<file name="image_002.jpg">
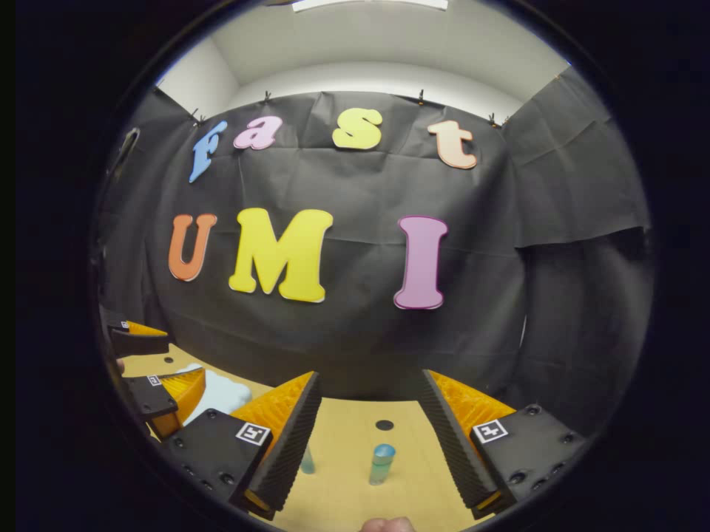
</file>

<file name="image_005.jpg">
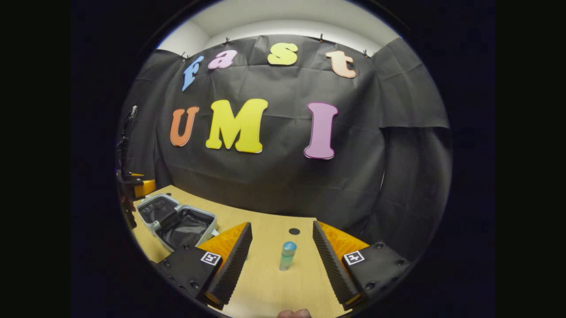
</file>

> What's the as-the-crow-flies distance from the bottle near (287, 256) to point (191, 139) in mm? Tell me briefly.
Just about 935 mm.
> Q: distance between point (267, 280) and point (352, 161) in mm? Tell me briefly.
Around 764 mm.
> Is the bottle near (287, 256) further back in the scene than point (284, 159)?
Nope.
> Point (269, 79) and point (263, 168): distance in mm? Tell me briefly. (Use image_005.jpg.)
Straight line: 596 mm.
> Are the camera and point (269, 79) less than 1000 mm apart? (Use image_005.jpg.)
Yep.
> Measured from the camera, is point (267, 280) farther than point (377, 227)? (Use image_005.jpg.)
Nope.
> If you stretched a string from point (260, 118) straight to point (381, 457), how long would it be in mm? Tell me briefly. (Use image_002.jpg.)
About 1343 mm apart.
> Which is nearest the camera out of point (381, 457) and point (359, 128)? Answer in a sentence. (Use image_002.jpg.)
Pretty sure it's point (381, 457).
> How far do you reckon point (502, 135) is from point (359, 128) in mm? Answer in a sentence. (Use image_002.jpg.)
It's about 680 mm.
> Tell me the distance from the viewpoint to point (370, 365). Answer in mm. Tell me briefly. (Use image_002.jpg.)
Roughly 751 mm from the viewpoint.
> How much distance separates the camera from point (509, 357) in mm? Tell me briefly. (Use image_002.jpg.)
Roughly 757 mm.
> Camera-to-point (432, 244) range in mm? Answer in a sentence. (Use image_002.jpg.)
It's about 763 mm away.
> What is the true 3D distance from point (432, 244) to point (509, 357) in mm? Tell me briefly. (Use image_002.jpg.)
Somewhere around 603 mm.
